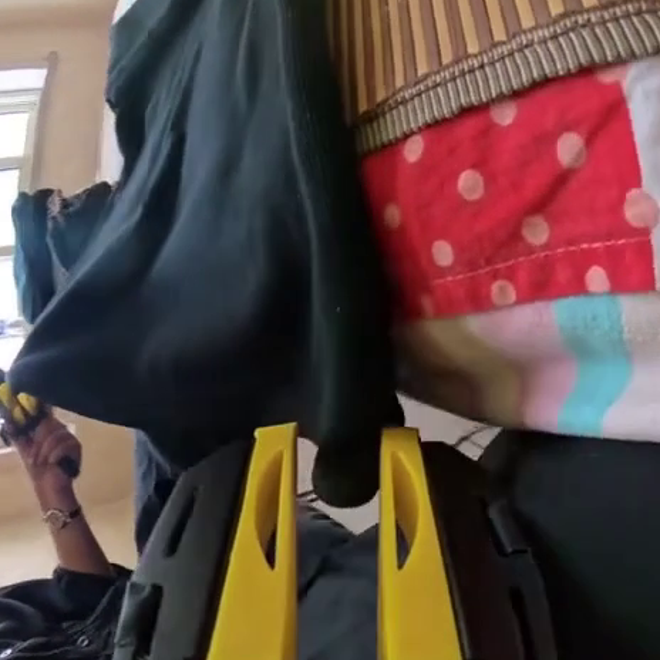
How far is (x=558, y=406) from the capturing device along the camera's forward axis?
0.375 feet

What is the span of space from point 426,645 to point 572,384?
9.0cm

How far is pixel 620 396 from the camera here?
0.093 metres

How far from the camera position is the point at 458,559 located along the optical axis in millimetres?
67

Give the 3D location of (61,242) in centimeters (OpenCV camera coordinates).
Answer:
(-50.1, -19.5, 66.5)

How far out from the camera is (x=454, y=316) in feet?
0.440

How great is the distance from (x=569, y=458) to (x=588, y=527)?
2.4 centimetres

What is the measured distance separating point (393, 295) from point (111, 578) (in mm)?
642

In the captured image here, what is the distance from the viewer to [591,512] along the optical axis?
95mm

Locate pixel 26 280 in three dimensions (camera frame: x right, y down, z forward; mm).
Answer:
(-719, -164, 806)

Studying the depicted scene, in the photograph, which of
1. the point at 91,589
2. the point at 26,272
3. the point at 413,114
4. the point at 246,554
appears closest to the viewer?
the point at 246,554

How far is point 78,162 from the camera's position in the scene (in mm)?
1722

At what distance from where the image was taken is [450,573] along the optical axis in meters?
0.064

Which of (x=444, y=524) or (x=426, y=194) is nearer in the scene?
(x=444, y=524)

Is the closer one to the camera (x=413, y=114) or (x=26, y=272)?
(x=413, y=114)

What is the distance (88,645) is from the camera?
1.034ft

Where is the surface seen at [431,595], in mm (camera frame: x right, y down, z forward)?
(20, 48, 60)

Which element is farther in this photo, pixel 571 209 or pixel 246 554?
pixel 571 209

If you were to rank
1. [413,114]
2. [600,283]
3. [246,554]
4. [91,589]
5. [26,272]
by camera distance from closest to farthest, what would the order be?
1. [246,554]
2. [600,283]
3. [413,114]
4. [91,589]
5. [26,272]

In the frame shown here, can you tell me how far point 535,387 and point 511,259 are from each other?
0.044 m

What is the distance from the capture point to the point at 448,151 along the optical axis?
115mm

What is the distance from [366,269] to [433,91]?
0.207 feet

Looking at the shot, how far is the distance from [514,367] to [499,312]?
0.022 metres
